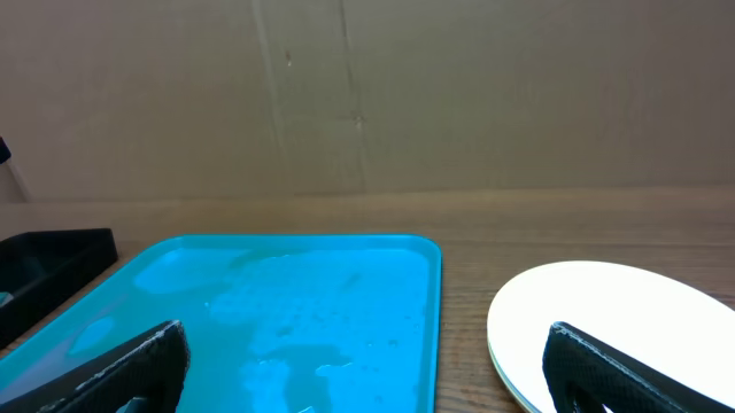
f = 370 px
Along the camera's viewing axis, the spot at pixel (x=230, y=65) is 61.6 centimeters out.
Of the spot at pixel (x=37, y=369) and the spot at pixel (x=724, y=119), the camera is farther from the spot at pixel (x=724, y=119).
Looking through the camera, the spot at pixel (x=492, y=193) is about 58.7 centimeters away.
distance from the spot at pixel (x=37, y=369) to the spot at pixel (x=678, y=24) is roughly 81.3 centimeters
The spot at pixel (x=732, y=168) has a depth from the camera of 51.2 centimeters.
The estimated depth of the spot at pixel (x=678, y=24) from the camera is 46.1 centimeters.
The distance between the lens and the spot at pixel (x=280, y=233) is 55.5 centimeters.
